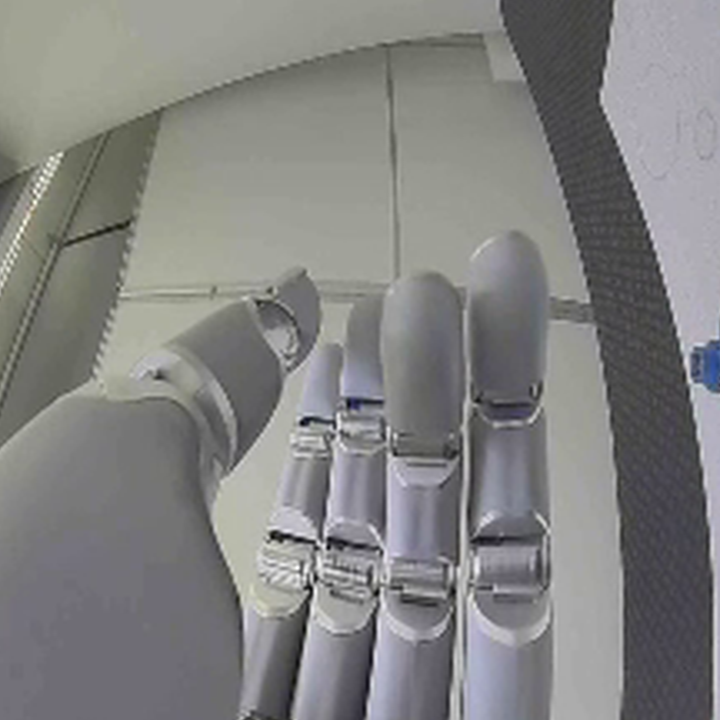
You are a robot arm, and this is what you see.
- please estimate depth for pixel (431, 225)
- That's 135.8 centimeters.
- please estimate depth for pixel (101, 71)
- That's 128.9 centimeters.
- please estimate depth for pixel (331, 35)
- That's 141.9 centimeters.
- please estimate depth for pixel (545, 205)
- That's 136.8 centimeters.
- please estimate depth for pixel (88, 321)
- That's 154.9 centimeters.
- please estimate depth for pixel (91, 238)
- That's 176.3 centimeters.
